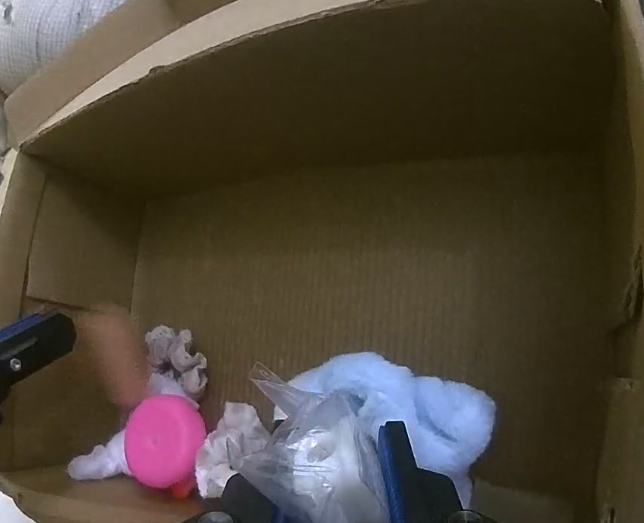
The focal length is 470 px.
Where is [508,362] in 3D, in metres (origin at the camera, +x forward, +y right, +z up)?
(0.173, 0.075, -0.040)

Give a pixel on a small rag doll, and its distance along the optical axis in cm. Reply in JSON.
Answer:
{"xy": [164, 438], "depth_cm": 19.7}

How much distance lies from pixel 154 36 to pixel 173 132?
0.540 feet

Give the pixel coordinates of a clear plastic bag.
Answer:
(322, 460)

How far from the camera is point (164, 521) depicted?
0.172 m

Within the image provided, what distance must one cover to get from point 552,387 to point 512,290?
0.043m

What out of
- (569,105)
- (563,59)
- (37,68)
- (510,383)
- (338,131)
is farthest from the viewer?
(37,68)

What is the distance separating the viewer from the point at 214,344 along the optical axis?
0.245 m

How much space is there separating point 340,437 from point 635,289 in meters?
0.091

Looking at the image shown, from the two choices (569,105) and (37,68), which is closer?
(569,105)

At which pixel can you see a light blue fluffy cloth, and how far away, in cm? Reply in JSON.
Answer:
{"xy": [443, 408], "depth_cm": 13.3}

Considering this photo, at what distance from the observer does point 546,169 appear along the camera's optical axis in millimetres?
184

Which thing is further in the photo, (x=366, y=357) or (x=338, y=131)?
(x=338, y=131)

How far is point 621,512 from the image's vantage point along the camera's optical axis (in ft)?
0.301

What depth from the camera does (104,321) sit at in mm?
267

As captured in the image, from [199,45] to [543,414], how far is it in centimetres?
19.1

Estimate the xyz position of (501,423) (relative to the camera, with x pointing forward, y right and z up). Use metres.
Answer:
(0.167, 0.072, -0.063)

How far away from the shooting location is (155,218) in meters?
0.293

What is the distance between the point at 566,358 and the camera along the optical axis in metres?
0.162

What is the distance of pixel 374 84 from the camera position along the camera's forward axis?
0.157 meters
